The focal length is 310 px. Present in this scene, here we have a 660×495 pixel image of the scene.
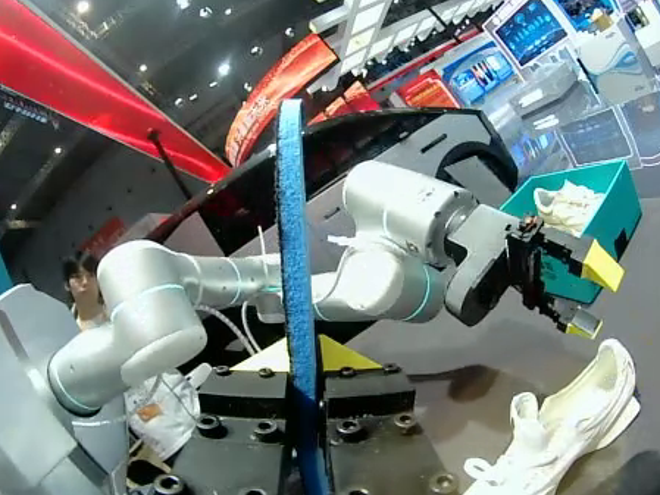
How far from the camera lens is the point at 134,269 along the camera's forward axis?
1.207ft

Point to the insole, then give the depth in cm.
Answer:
(296, 329), 9.0 cm

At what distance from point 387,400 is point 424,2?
8989 mm

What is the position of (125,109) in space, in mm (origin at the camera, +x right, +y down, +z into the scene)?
(-3852, -2580, 4555)

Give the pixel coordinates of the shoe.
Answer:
(557, 438)

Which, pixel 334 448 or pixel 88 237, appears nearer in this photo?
pixel 334 448

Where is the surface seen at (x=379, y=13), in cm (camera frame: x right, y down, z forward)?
(133.8, -560.7, 594.6)

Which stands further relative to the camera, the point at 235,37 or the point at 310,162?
the point at 235,37

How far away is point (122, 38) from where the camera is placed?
11.930 feet

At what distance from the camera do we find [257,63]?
6123mm

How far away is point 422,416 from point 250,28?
6975mm

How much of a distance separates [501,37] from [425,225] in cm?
866.5

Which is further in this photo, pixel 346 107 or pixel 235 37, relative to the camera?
pixel 346 107

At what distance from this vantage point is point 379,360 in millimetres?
818

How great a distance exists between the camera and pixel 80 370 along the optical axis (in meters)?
0.324

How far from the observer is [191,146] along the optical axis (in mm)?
5984

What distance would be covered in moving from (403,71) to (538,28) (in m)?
3.747

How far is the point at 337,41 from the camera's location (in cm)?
627.0

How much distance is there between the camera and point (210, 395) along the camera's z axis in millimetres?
76
